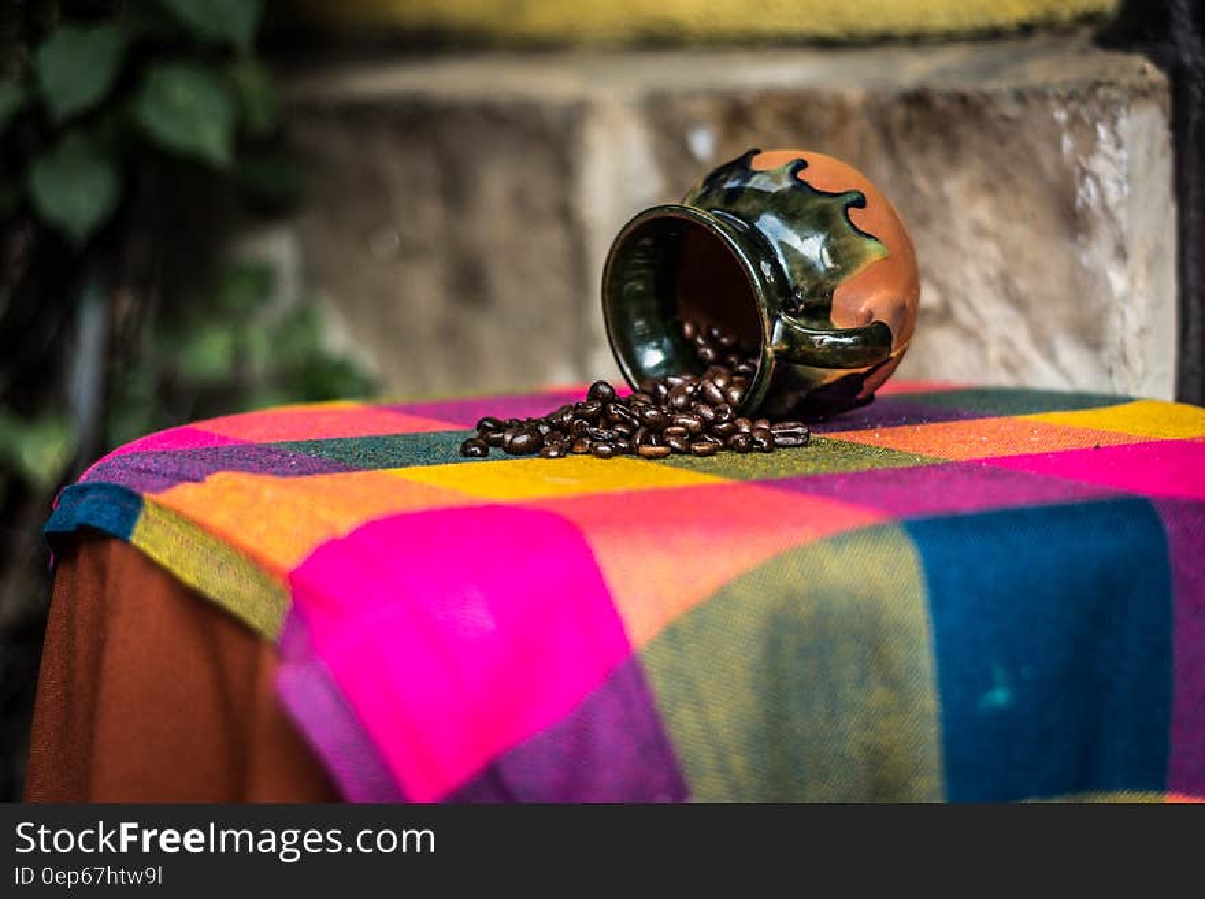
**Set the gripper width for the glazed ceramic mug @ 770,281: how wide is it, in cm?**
roughly 9.3cm

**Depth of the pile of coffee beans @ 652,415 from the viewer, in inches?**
roughly 32.3in

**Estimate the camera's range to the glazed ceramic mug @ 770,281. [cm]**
roughly 82.4cm

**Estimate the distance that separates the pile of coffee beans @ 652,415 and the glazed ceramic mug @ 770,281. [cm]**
roughly 6.2cm

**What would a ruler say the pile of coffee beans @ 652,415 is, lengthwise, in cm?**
roughly 12.1cm

